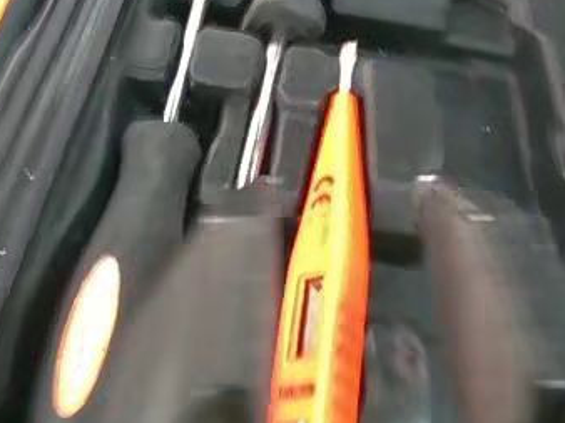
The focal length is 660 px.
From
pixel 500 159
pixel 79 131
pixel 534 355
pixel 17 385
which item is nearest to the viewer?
pixel 534 355

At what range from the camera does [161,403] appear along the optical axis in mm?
65

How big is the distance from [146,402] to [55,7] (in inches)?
5.04

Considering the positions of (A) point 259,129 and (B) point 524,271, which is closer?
(B) point 524,271

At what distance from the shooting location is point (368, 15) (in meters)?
0.191

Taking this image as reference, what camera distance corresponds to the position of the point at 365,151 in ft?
0.520

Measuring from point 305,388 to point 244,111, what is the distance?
7.0 centimetres

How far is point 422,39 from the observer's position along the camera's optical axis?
0.634 ft

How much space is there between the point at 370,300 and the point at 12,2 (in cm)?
11.4

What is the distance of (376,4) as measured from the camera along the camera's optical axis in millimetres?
190

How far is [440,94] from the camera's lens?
19.2cm

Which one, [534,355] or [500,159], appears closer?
[534,355]

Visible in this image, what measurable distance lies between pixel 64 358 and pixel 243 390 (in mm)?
68

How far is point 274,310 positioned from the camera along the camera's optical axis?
0.239 ft

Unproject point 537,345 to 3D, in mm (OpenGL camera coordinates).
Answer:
(26, -14, -68)

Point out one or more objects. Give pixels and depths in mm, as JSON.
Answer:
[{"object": "slim orange tester pen", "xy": [315, 316], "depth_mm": 131}]

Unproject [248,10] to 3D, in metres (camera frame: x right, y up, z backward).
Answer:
(-0.009, 0.055, -0.179)

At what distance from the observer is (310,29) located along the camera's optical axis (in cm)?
17.8
